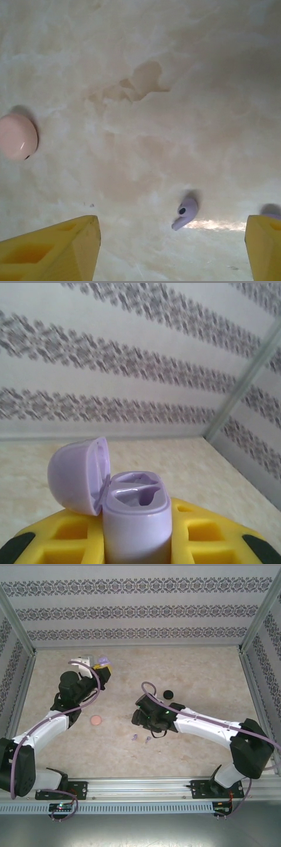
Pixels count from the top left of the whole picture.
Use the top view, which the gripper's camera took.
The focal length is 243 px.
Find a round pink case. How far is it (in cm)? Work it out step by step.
Position in the image: (16, 136)
Edge pixels: (17, 113), (17, 160)
Size in the image = 160 - 113 = 47 px
Physical size ≈ 4.8 cm
Distance from the camera = focal length × physical size / size in the image = 243 × 4.8 / 47 = 24.8 cm
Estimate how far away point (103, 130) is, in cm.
21.5
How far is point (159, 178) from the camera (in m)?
0.197
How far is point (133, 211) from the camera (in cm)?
21.2
